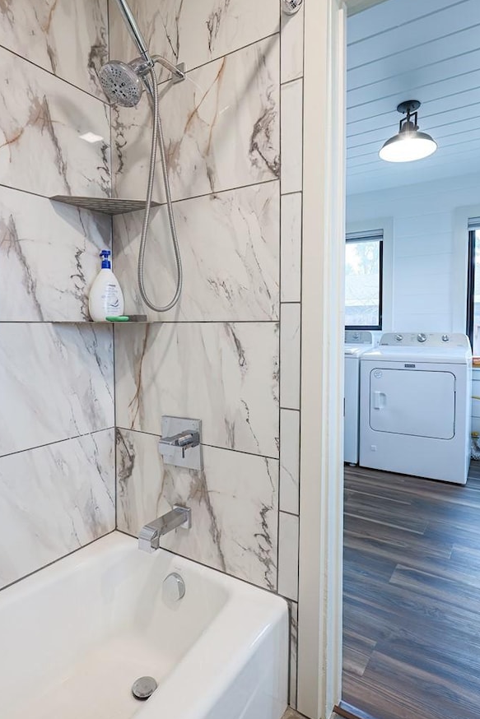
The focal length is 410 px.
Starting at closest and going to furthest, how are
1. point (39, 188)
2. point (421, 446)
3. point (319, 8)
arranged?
point (319, 8) < point (39, 188) < point (421, 446)

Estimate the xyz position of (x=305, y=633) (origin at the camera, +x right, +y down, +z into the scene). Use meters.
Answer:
(0.18, 0.78, 1.17)

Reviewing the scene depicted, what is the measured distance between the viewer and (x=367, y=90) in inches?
88.0

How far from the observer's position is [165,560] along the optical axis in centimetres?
140

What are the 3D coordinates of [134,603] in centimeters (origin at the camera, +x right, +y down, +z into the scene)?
(-37, 85, 142)

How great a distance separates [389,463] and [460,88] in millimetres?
2466

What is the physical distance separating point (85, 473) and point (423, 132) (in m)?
2.72

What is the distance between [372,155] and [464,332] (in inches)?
66.4

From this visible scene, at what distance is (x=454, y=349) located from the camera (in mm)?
3415

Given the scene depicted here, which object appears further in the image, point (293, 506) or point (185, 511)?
point (185, 511)

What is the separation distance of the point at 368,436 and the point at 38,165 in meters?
2.87

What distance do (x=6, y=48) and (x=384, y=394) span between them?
2.91 metres

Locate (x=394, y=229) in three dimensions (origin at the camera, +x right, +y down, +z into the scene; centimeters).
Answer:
(141, -119, 377)

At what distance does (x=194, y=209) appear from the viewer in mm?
1301

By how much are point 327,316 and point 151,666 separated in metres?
1.23

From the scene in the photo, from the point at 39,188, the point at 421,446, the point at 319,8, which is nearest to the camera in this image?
the point at 319,8

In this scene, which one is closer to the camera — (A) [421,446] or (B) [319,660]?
(B) [319,660]

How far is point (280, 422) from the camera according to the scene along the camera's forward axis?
117cm

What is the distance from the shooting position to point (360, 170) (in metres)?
3.34

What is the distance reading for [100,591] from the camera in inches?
53.7

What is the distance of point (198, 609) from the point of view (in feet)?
4.26

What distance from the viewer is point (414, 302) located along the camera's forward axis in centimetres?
377

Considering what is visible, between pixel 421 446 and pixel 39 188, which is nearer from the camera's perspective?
pixel 39 188
